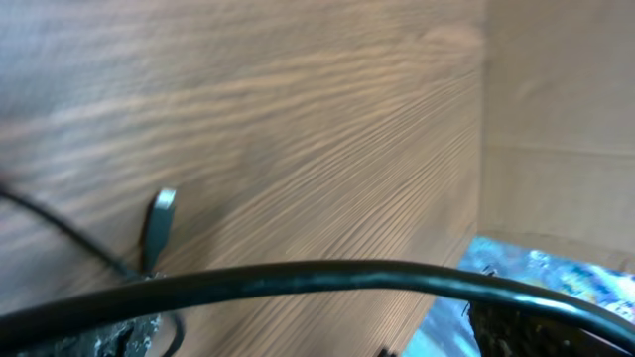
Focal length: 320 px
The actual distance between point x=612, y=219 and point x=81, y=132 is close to 73.8 cm.
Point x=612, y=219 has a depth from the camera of 54.8 cm.
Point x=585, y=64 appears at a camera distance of 49.0 cm.
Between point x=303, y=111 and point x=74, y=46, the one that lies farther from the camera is point x=303, y=111.
